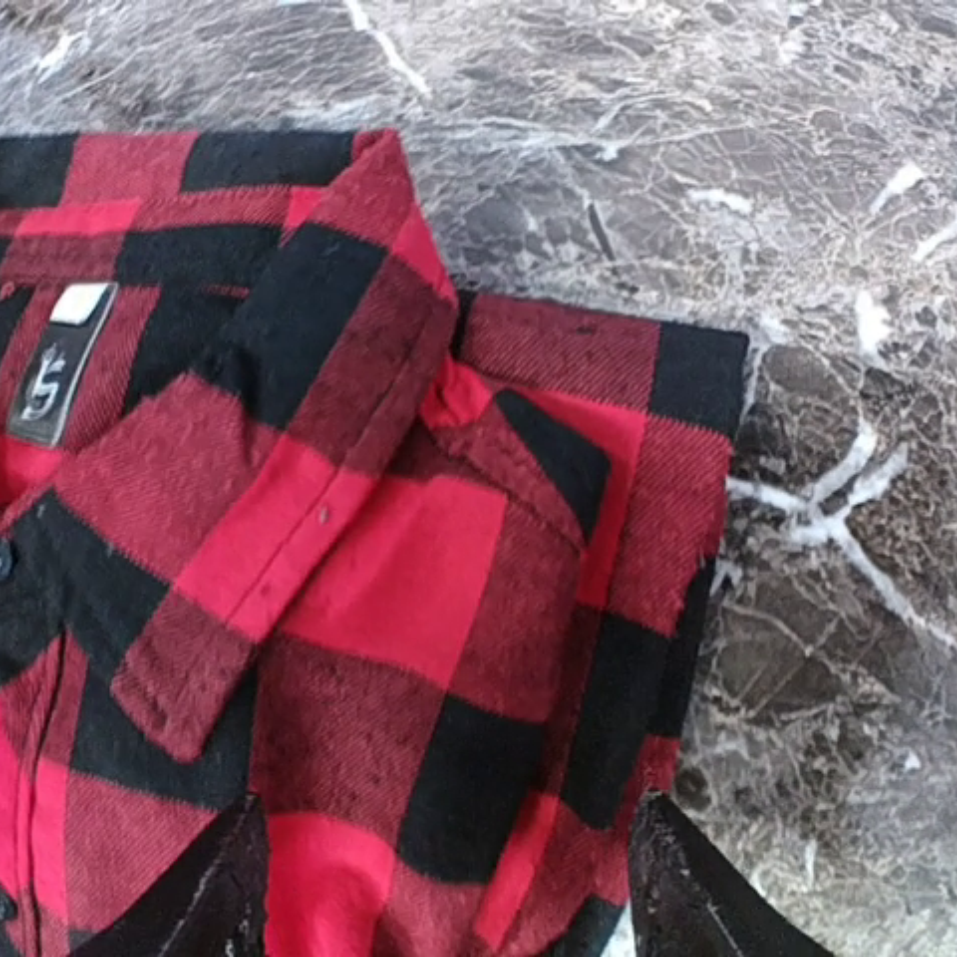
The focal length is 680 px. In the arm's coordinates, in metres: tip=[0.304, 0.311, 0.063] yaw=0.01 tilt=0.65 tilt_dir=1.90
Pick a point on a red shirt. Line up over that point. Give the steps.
Red shirt: at (337, 537)
Going straight down, the gripper lands at: (481, 782)
Gap right in the picture ≈ -0.025 m
Gap up in the picture ≈ 0.045 m
Picture right, in the arm's axes = (cos(yaw), sin(yaw)) = (cos(0.01), sin(0.01)) = (1.000, 0.010)
Picture up, in the arm's axes = (-sin(yaw), cos(yaw)) = (-0.010, 1.000)
Move = gap right · picture right + gap up · picture up = -0.025 · (1.000, 0.010) + 0.045 · (-0.010, 1.000) = (-0.025, 0.045) m
New position = tip + move = (0.304, 0.311) + (-0.025, 0.045) = (0.279, 0.356) m
Distance to move = √((-0.025)² + 0.045²) = 0.051 m
Lined up before the move (within 0.02 m)? 0.051 ≥ 0.02, so no
